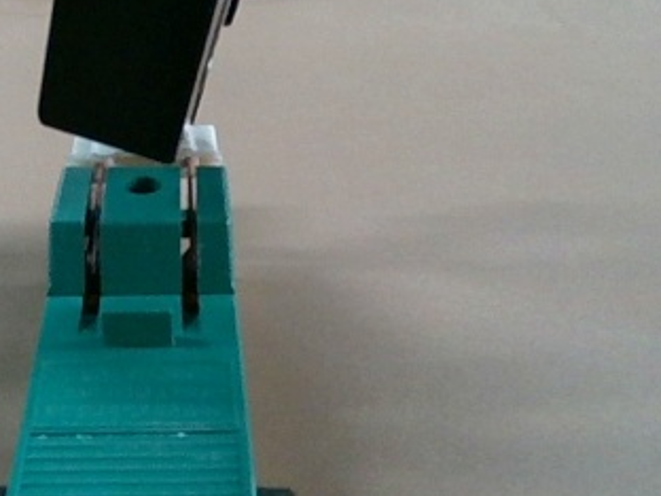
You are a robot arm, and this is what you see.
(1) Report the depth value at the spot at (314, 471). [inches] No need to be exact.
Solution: 7in.
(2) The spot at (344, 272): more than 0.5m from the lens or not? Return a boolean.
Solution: false
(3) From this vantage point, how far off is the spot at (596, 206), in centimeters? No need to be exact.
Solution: About 30cm from the camera.
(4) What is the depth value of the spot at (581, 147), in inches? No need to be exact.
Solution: Maybe 14in.
